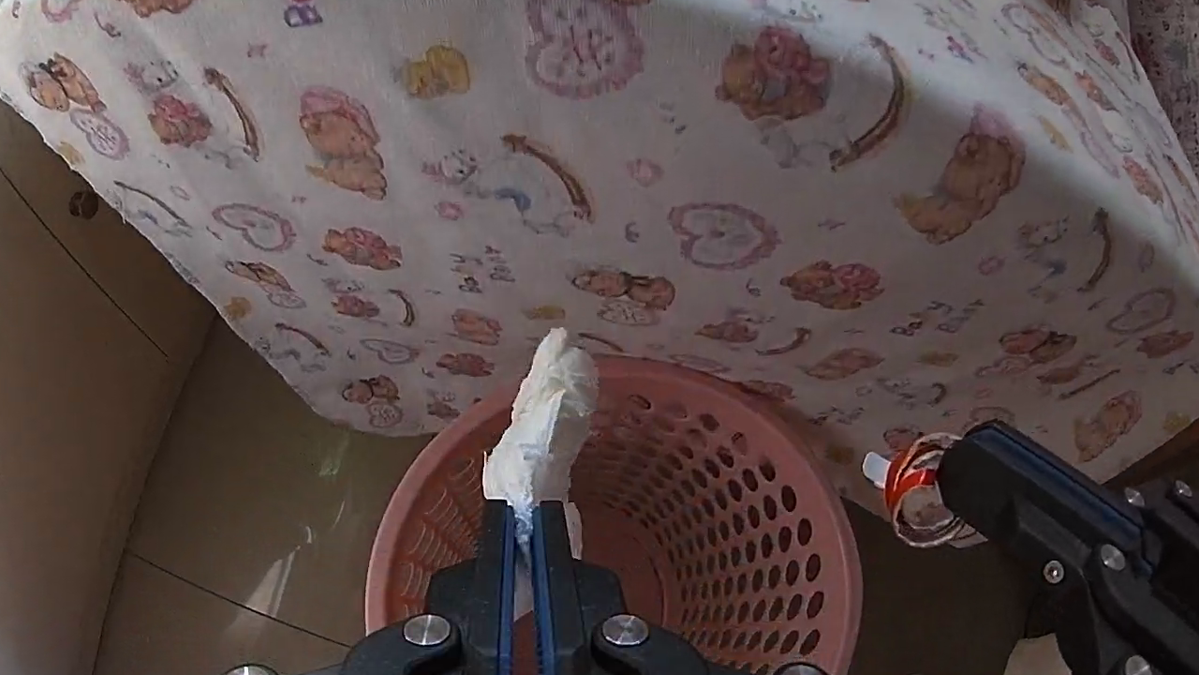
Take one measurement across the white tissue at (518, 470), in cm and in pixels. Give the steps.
True span: about 2.1 cm
Edge pixels: (483, 467), (570, 476)
Span in the image = sqrt((570 - 483)^2 + (476 - 467)^2) = 87 px
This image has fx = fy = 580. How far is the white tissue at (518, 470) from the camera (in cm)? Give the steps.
Distance = focal length * true span / span in the image = 580 * 2.1 / 87 = 14.0 cm
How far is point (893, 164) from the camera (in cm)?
10.8
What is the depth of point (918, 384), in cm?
21.9
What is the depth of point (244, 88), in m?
0.132
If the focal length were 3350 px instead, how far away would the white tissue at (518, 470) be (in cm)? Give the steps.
Distance = focal length * true span / span in the image = 3350 * 2.1 / 87 = 80.9 cm
